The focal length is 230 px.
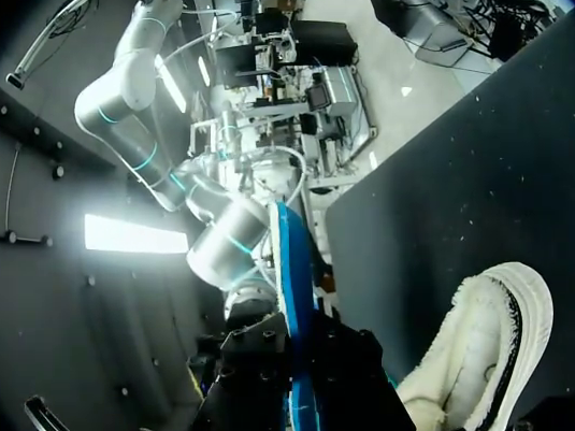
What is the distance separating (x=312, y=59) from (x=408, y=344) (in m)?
2.12

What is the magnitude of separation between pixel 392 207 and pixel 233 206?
0.26 m

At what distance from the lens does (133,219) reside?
2.71 metres

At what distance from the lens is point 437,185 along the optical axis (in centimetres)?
18.3

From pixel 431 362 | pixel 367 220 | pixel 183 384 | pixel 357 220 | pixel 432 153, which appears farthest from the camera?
pixel 183 384

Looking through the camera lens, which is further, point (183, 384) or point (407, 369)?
point (183, 384)

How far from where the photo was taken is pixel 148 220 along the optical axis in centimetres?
310.8

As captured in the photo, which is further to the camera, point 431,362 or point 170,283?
point 170,283

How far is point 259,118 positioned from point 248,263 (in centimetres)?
192.5

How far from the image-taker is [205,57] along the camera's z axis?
190.15 inches

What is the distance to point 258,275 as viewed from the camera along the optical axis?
405 mm

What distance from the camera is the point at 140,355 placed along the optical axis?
2.19 metres

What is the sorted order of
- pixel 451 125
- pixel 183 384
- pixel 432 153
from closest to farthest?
pixel 451 125
pixel 432 153
pixel 183 384

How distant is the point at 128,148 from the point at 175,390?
401.7 cm

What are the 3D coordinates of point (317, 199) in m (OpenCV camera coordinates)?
(0.186, -0.101, 1.400)

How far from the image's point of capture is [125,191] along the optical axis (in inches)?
99.24

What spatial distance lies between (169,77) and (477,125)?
4273 mm

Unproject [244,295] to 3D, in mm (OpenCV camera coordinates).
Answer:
(-68, 123, 334)

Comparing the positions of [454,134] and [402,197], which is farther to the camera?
[402,197]

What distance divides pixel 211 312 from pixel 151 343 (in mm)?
2322

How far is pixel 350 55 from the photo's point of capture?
161.9cm

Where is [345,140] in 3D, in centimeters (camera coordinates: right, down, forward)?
(55.2, -73.6, 207.1)

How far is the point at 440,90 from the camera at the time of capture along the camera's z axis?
835 mm
